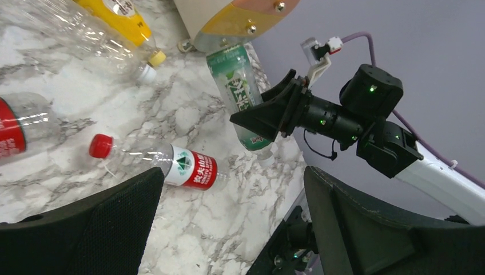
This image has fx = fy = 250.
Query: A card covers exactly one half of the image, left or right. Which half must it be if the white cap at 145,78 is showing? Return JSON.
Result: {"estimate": "right"}
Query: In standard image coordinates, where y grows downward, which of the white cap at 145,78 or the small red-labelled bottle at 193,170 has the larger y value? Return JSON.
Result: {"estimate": "the small red-labelled bottle"}
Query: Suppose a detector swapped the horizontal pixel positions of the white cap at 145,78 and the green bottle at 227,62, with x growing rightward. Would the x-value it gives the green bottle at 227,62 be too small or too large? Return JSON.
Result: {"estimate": "too small"}
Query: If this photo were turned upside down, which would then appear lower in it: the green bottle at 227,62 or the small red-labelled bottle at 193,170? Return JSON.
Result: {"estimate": "the green bottle"}
